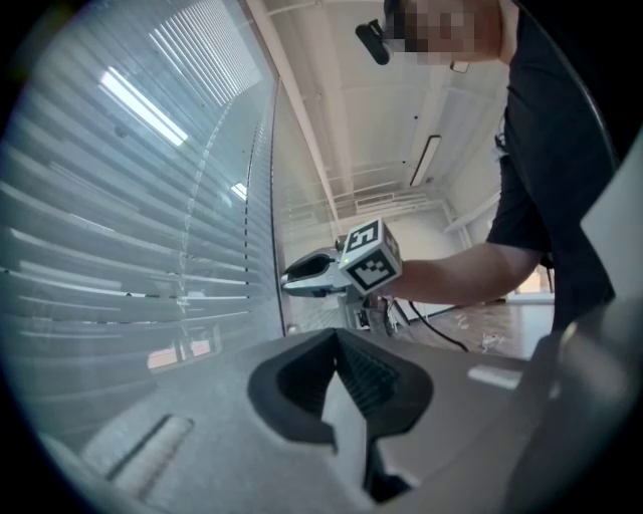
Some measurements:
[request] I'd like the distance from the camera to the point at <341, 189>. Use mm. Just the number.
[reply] 3381
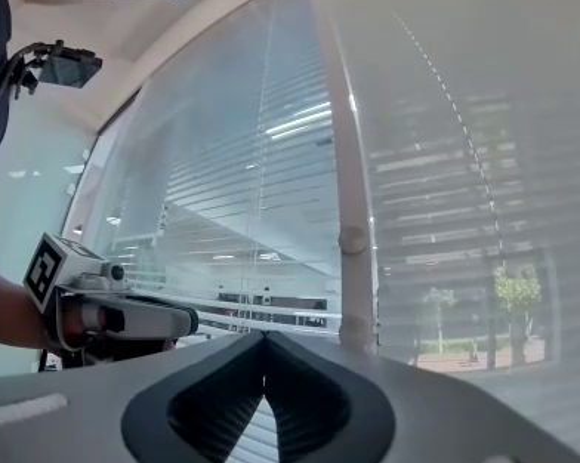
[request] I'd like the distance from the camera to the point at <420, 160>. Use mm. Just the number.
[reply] 254
